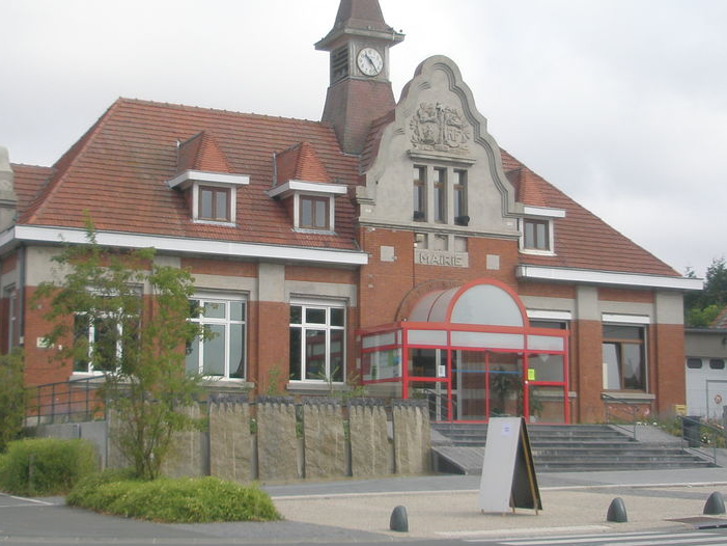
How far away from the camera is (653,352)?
130 feet

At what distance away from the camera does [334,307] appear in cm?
3501

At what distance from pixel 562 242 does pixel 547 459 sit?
10.8 metres

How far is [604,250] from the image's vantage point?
39637 mm

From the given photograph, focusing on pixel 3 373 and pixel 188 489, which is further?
pixel 3 373

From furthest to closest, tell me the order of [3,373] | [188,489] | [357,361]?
[357,361] → [3,373] → [188,489]

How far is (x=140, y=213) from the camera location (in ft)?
107

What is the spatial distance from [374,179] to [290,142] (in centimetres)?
366

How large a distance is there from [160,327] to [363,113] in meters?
19.1

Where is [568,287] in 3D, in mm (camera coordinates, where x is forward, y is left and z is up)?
(38543, -6442, -445)

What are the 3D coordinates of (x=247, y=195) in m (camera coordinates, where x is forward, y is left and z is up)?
(34.91, 3.34, 2.22)

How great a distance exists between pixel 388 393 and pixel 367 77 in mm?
11380

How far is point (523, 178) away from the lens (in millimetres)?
39087

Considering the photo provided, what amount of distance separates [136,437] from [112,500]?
5.87 feet

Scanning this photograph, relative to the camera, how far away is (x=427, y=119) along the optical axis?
36.7 metres

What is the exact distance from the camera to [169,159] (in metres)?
35.1

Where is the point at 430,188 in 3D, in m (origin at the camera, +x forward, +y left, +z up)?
(36.50, -2.00, 2.52)

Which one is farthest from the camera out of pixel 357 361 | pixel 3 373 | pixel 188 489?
pixel 357 361

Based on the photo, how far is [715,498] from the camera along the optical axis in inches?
761

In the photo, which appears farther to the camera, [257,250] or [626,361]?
[626,361]

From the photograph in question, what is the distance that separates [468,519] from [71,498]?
6959 mm

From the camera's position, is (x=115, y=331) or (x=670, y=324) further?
(x=670, y=324)

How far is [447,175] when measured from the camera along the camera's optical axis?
36.9 m
